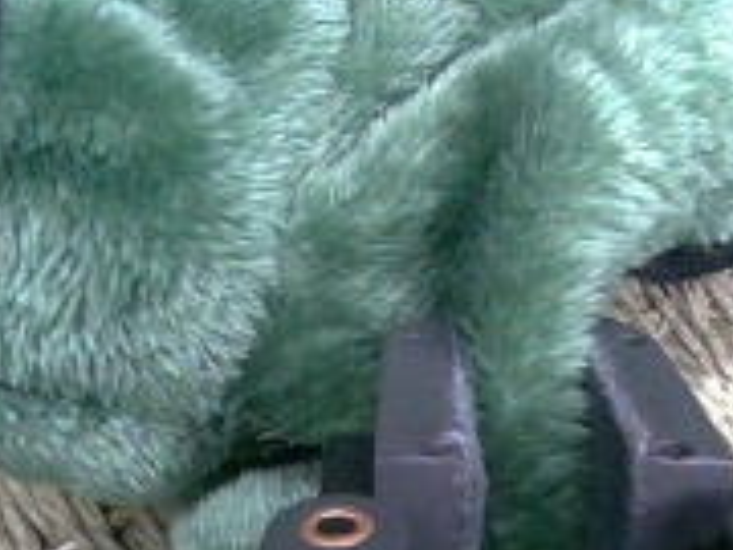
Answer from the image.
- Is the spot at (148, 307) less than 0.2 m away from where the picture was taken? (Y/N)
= Y.
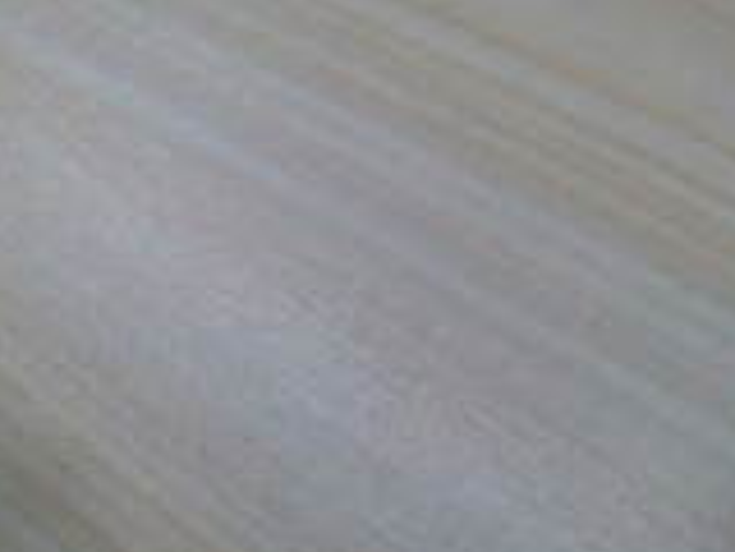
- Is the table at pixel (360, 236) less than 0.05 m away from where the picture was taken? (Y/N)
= N.
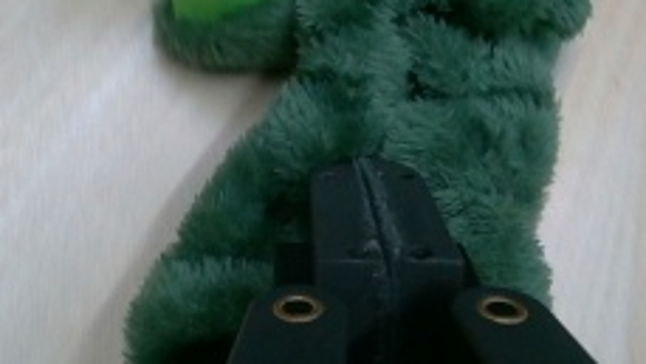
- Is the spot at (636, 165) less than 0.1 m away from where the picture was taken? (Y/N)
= N.
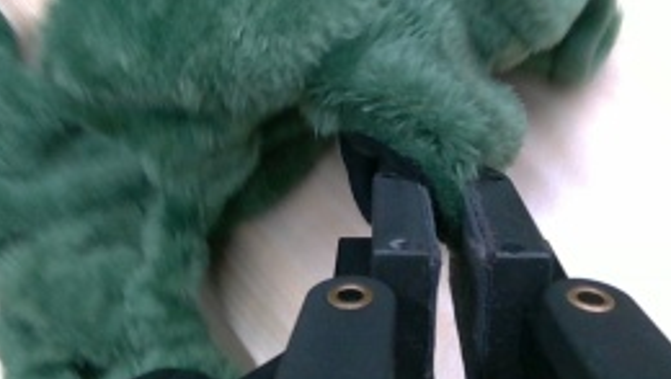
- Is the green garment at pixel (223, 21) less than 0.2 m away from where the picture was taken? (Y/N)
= Y.
